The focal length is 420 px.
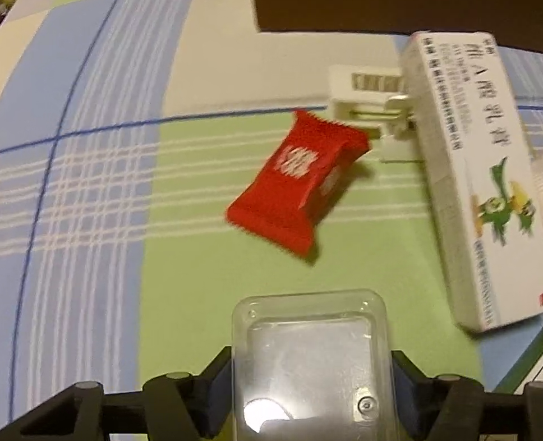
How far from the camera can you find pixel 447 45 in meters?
0.155

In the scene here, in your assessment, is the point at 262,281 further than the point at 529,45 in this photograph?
No

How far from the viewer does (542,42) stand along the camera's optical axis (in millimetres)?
238

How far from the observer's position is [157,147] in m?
0.225

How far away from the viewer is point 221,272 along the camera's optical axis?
0.187 metres

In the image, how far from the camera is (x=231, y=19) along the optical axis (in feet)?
0.900

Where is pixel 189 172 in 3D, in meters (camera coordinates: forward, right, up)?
(0.215, -0.043, 0.025)

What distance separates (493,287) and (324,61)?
171 mm

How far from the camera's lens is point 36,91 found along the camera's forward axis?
0.261 metres

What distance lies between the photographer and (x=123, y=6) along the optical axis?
29.9 cm

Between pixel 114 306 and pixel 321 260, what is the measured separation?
9.8 cm

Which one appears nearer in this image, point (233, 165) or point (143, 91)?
point (233, 165)

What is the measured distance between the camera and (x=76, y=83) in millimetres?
259

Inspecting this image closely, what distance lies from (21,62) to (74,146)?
134 millimetres

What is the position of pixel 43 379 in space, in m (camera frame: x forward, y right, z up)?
(0.167, -0.110, -0.071)

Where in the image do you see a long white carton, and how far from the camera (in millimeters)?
[479, 182], 147 millimeters

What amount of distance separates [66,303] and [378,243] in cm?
15.3

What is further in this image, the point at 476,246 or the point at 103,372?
the point at 103,372
